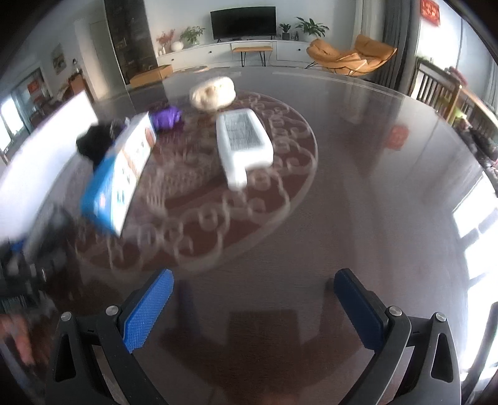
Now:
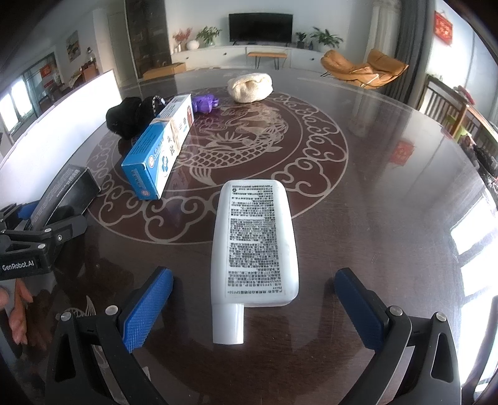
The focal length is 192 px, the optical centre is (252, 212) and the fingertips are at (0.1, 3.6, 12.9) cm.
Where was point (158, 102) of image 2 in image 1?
[117, 128]
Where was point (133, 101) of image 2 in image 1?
[97, 129]
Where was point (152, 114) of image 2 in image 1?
[111, 141]
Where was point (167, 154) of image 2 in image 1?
[123, 186]
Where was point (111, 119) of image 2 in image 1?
[81, 145]
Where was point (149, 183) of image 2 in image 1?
[103, 221]
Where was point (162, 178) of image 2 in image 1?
[119, 212]
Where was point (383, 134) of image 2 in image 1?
[377, 120]
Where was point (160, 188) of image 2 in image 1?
[119, 222]
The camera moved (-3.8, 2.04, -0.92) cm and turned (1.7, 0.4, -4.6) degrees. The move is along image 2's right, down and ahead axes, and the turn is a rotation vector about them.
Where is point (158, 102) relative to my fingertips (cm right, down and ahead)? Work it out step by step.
In image 1: (117, 128)
Lens distortion: too large to triangulate
Estimated depth ≈ 16.8 cm
Right of the camera ≈ -10.5 cm
Down from the camera ≈ -12.1 cm
Offset = (right, down, depth) − fingertips = (-10.5, -12.1, 16.8) − (0.1, 3.6, 12.9) = (-10.6, -15.7, 3.9) cm
Between the fingers? no
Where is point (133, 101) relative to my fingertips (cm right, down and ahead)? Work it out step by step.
In image 1: (97, 129)
Lens distortion: too large to triangulate
Estimated depth ≈ 16.9 cm
Right of the camera ≈ -14.3 cm
Down from the camera ≈ -13.4 cm
Offset = (right, down, depth) − fingertips = (-14.3, -13.4, 16.9) − (0.1, 3.6, 12.9) = (-14.4, -17.0, 4.0) cm
Between the fingers? no
